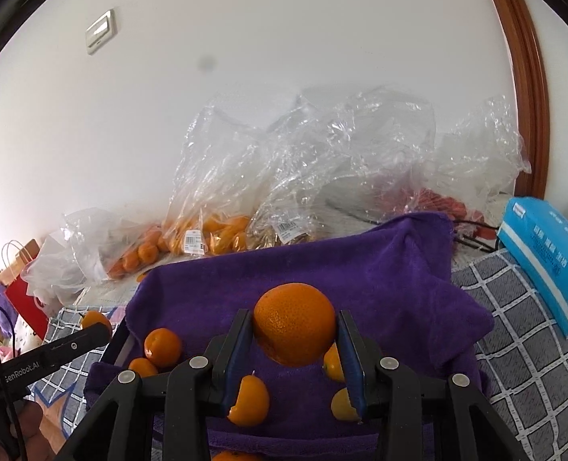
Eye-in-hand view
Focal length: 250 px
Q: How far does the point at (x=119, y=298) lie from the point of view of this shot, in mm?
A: 332 mm
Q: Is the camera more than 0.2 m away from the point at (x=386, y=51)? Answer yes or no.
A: Yes
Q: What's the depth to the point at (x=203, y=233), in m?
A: 0.352 m
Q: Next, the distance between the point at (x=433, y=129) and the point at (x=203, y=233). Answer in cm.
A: 32.2 cm
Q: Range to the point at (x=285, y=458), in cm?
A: 9.9 cm
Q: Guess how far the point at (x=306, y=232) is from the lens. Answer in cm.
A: 30.0 cm
